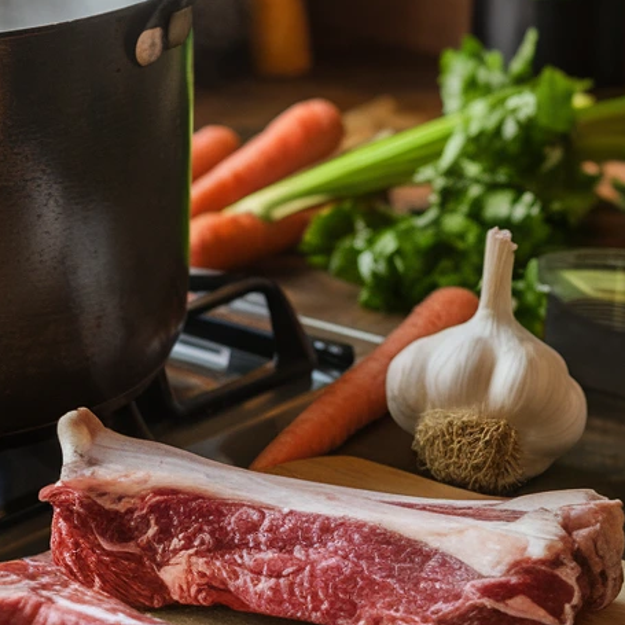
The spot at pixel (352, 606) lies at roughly 98.8 centimetres from the camera.
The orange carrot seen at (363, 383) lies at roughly 118.3 centimetres from the camera.
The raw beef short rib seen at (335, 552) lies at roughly 99.4 centimetres from the camera.
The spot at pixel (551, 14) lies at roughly 163.7 centimetres from the camera.
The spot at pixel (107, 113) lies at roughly 106.4 centimetres from the camera.
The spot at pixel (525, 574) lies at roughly 96.9 centimetres from the camera.
